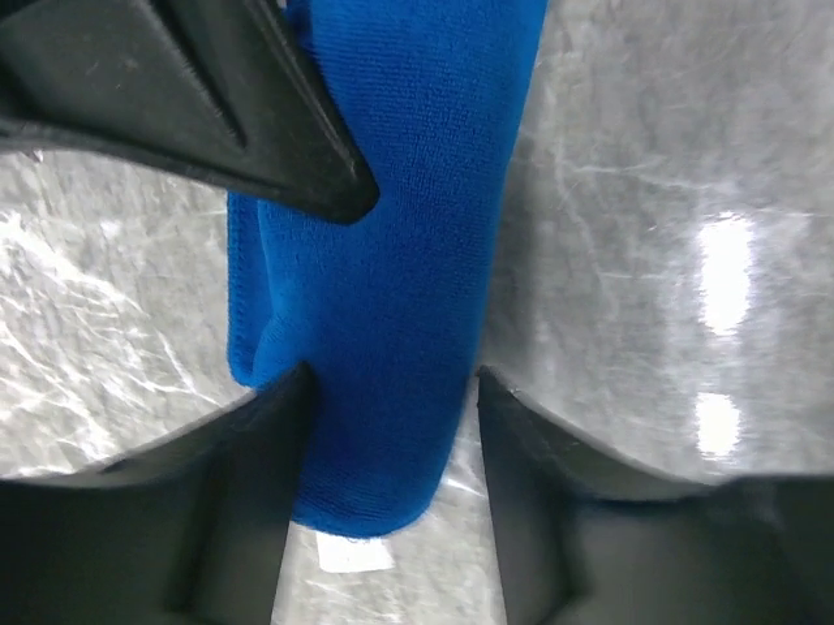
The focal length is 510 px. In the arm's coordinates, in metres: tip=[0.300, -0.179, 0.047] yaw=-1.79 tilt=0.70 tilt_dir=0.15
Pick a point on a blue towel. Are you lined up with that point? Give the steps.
Blue towel: pixel (374, 300)
Where the gripper would land, going straight down: (394, 376)
Error right in the image ≈ -0.002 m
Error up in the image ≈ 0.025 m
Image right, in the arm's axes = (cos(yaw), sin(yaw)) = (cos(-1.79), sin(-1.79)) = (-0.217, -0.976)
Image up, in the arm's axes = (-sin(yaw), cos(yaw)) = (0.976, -0.217)
Move = error right × image right + error up × image up = -0.002 × (-0.217, -0.976) + 0.025 × (0.976, -0.217) = (0.025, -0.003) m
New position = tip + move = (0.300, -0.179) + (0.025, -0.003) = (0.325, -0.182) m
Length of the move = √(0.025² + (-0.003)²) = 0.025 m
Lined up (within 0.02 m)? 0.025 ≥ 0.02, so no
